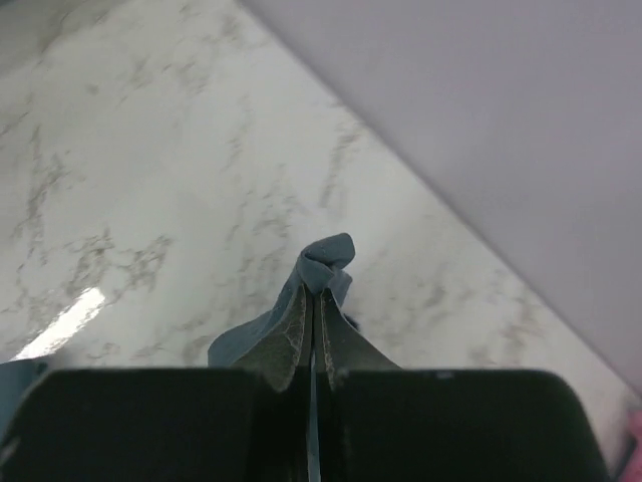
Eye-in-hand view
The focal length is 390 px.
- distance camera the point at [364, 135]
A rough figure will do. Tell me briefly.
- Its depth is about 16 inches.
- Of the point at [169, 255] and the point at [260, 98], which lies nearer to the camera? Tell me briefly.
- Going with the point at [169, 255].
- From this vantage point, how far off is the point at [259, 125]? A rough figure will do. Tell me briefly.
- That's 15 inches.
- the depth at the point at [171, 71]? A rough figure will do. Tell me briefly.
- It's roughly 14 inches from the lens.
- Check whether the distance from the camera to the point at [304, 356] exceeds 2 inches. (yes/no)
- Yes.
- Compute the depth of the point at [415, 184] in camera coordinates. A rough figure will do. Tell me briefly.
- Roughly 16 inches from the viewpoint.
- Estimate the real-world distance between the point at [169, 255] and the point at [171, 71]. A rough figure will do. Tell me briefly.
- Somewhere around 7 inches.
